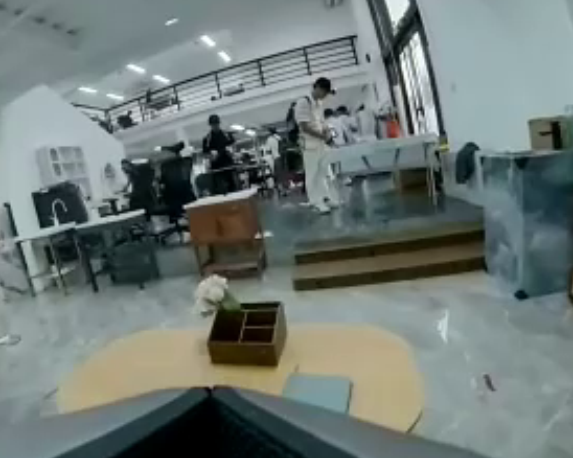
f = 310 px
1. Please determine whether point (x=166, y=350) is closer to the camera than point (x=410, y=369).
no
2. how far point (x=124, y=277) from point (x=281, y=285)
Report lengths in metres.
approximately 1.95 m
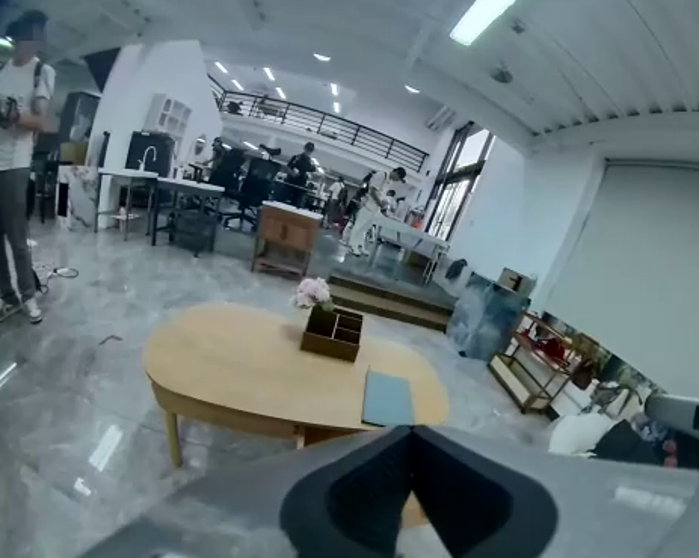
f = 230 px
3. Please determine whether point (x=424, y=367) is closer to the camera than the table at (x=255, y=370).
no
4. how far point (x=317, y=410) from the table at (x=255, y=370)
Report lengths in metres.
approximately 0.22 m
